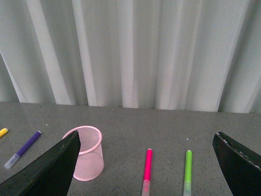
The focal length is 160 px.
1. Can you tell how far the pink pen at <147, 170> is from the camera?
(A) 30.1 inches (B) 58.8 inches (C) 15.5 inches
C
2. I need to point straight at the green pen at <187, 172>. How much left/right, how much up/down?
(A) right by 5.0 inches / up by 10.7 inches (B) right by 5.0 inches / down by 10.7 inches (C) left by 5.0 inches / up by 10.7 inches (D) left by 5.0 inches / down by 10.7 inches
B
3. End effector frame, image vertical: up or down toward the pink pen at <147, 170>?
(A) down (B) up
A
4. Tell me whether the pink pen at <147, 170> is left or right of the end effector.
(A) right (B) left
A
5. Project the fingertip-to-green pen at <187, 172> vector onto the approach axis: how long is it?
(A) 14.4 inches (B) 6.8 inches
B
